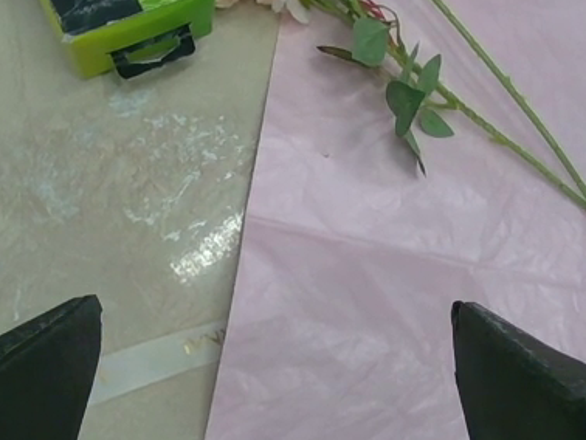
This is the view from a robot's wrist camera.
the spot at (287, 398) z-depth:
15.0 inches.
the spot at (132, 240) range from camera:
15.2 inches.
the spot at (113, 165) depth estimate:
15.5 inches.
sensor-to-spot at (162, 166) distance:
15.7 inches.
camera range to the spot at (472, 254):
16.8 inches.
camera range to the spot at (169, 53):
15.5 inches.
depth of the spot at (67, 223):
15.0 inches.
